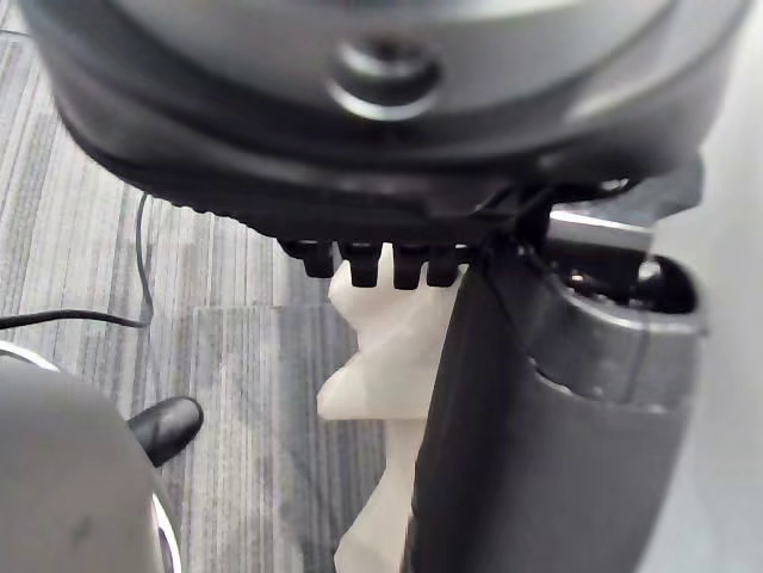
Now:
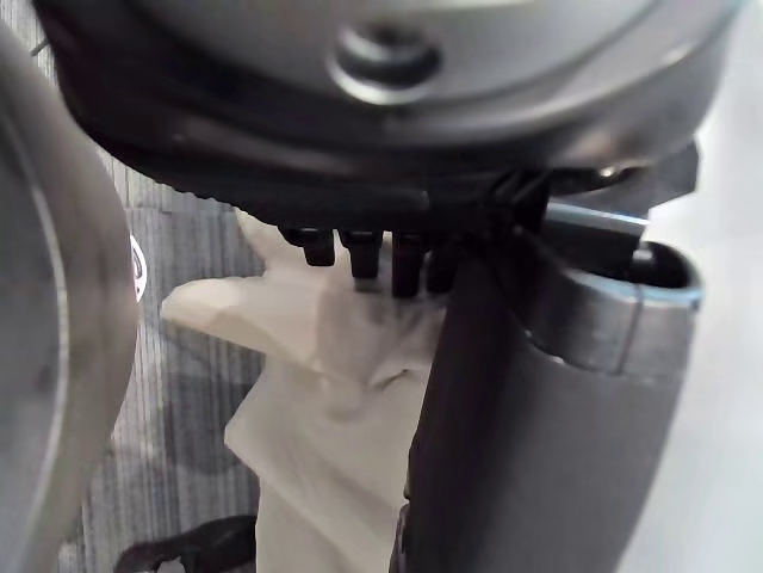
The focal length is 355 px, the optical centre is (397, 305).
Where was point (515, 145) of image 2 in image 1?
on the gripper
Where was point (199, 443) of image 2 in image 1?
[310, 533]
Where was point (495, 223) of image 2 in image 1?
on the gripper
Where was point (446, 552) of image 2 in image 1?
on the gripper
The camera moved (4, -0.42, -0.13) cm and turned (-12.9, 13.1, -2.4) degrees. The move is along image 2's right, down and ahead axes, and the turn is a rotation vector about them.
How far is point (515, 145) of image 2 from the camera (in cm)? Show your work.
In image 1: it moves with the camera, so can't triangulate
Depth by eye ≈ 4.6 cm
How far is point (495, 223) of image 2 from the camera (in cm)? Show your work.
In image 1: it moves with the camera, so can't triangulate
Depth by eye ≈ 6.0 cm
